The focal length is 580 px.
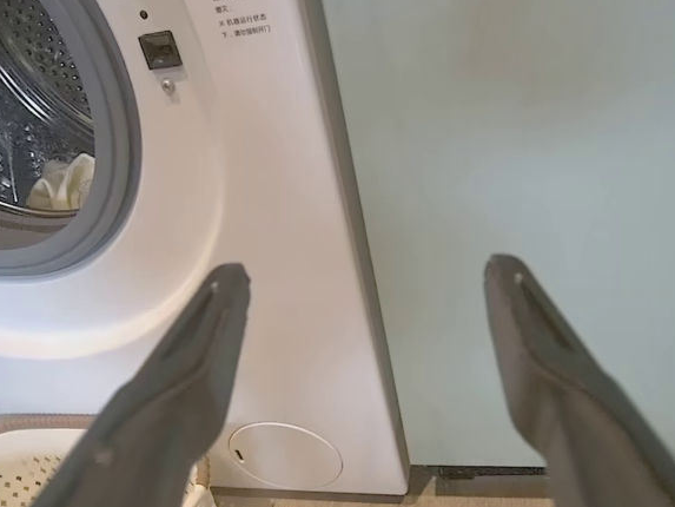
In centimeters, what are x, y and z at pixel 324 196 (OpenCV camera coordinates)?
(-0.8, -3.7, 38.1)

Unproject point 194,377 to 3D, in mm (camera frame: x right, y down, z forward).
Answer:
(-20, 17, 83)

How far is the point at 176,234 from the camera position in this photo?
449 mm

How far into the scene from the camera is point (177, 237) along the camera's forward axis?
1.479 ft

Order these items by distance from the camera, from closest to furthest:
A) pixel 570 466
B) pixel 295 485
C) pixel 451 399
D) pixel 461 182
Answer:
pixel 570 466 → pixel 461 182 → pixel 451 399 → pixel 295 485

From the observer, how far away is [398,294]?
1.392 feet

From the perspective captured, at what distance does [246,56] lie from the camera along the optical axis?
33.0 centimetres

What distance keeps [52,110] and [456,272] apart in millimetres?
357

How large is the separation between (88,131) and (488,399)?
1.320 feet

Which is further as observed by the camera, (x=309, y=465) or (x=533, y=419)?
(x=309, y=465)

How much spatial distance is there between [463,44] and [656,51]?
103 millimetres

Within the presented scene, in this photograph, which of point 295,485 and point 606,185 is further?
point 295,485

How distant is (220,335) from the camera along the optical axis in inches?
3.57

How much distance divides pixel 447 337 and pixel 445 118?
7.22 inches

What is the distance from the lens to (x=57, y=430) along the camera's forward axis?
23.58 inches

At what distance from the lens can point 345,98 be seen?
0.34 metres

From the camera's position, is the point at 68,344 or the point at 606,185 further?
the point at 68,344

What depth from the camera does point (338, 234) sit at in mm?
400

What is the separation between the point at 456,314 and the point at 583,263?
98mm

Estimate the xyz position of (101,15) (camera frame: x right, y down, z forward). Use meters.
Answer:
(-0.146, -0.147, 0.352)

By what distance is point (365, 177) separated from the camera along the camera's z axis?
1.205ft

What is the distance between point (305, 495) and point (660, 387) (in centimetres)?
38.0

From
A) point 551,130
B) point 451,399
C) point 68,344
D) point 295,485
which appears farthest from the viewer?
point 295,485
